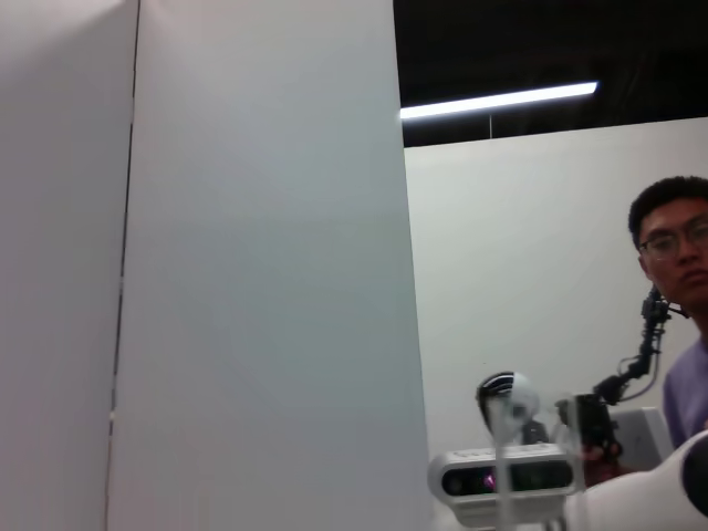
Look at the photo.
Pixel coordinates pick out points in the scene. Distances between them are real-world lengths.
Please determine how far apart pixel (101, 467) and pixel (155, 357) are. It's about 5.8 inches.
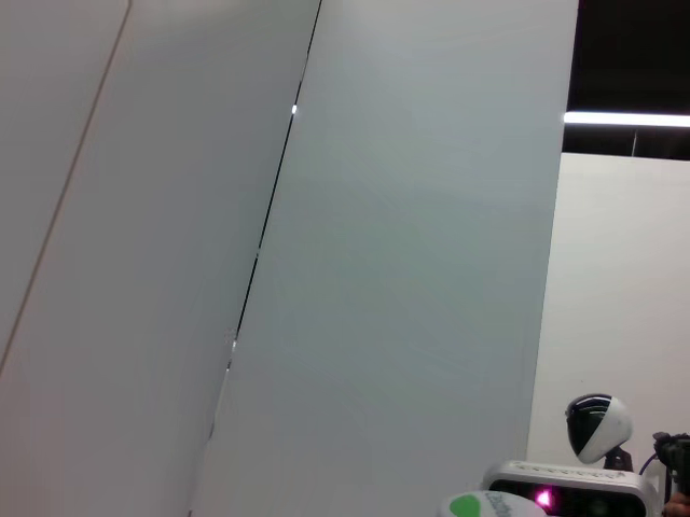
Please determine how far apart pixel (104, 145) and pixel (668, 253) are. It's about 112.3 inches.
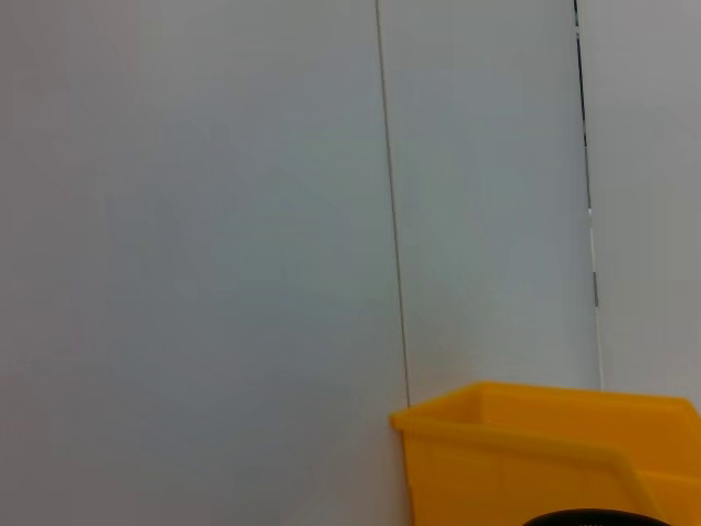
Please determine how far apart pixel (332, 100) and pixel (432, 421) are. It's about 10.1 inches.
